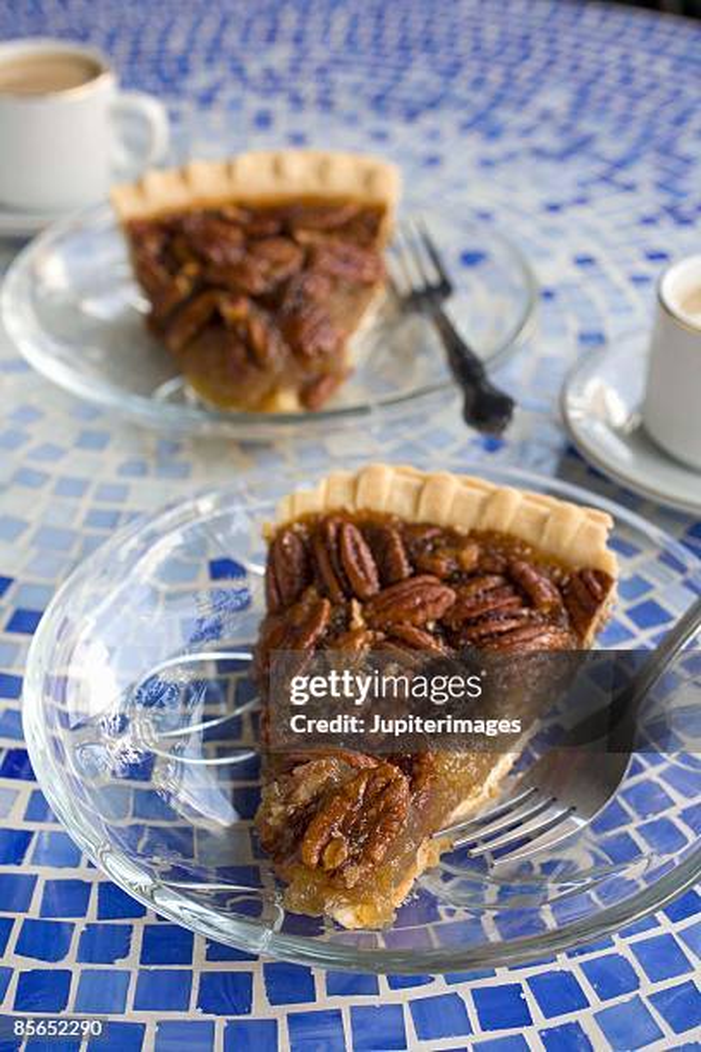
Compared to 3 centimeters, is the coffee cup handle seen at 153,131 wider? no
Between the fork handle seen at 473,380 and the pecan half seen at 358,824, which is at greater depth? the fork handle
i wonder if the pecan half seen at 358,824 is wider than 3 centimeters no
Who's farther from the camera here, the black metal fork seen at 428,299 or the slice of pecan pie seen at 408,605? the black metal fork
